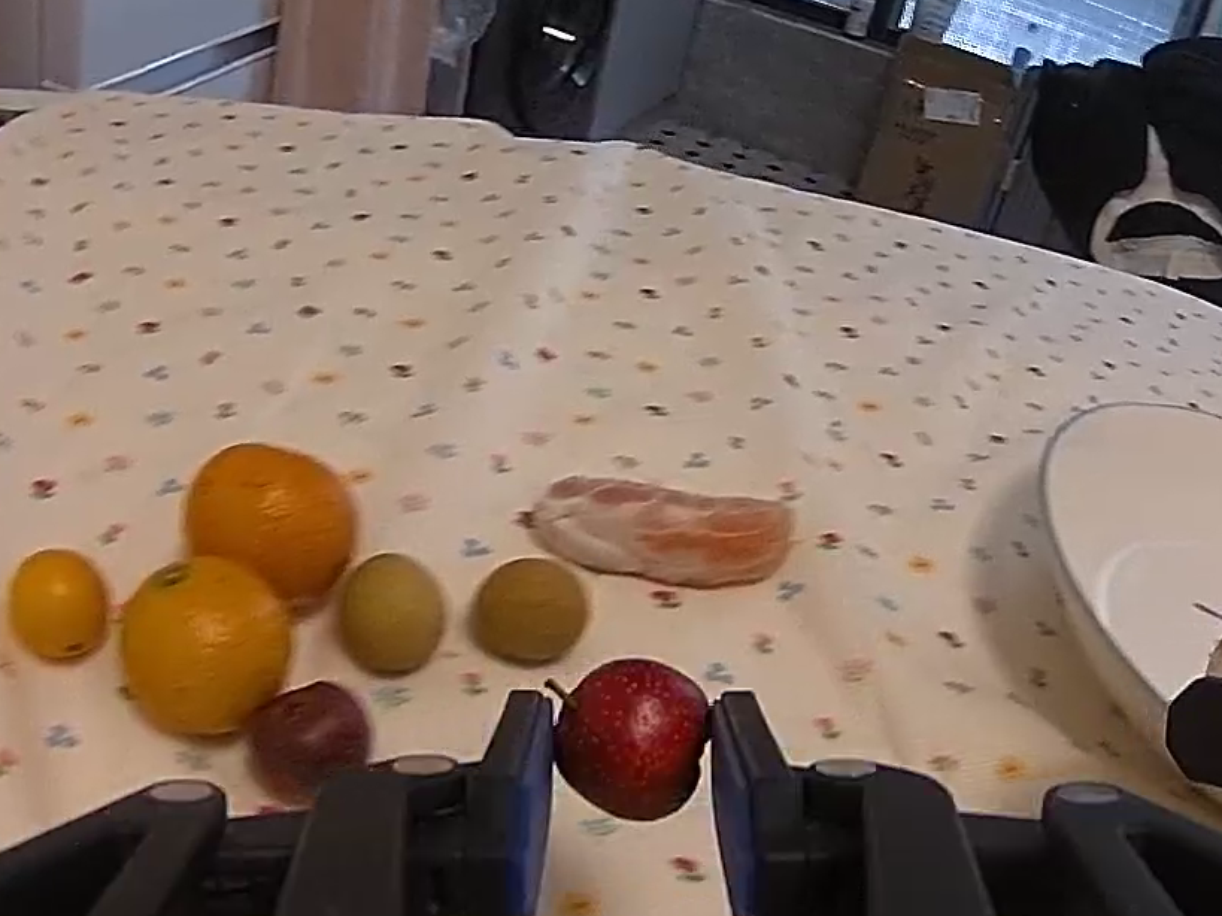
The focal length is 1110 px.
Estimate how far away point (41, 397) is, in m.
0.31
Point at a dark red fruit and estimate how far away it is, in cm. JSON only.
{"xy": [314, 734], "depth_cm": 21.4}
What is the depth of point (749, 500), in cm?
31.9
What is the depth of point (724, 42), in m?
2.75
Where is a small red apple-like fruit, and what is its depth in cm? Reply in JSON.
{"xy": [636, 721], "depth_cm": 14.2}
